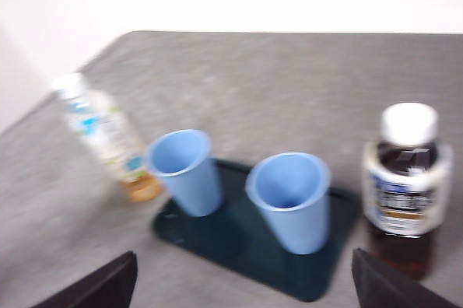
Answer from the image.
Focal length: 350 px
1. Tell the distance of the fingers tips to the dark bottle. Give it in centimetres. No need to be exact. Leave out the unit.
19
